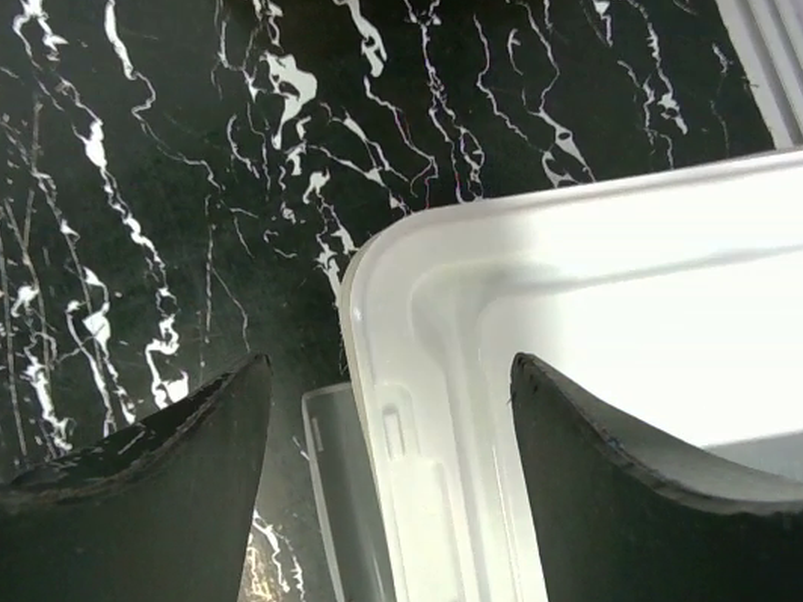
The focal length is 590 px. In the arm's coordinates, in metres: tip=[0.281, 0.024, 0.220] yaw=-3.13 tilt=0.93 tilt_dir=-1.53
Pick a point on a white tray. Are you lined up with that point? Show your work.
White tray: at (704, 296)
Going straight down, the gripper lands at: (400, 362)
Offset right in the picture ≈ 0.101 m
Offset up in the picture ≈ 0.020 m
Picture right, in the arm's axes = (cos(yaw), sin(yaw)) = (cos(-3.13), sin(-3.13)) = (-1.000, -0.012)
Picture up, in the arm's axes = (-sin(yaw), cos(yaw)) = (0.012, -1.000)
Move = offset right × picture right + offset up × picture up = 0.101 × (-1.000, -0.012) + 0.020 × (0.012, -1.000) = (-0.101, -0.021) m
Goal = tip + move = (0.281, 0.024) + (-0.101, -0.021) = (0.180, 0.003) m
Distance to move = √((-0.101)² + (-0.021)²) = 0.103 m
Lined up (within 0.02 m)? 0.103 ≥ 0.02, so no
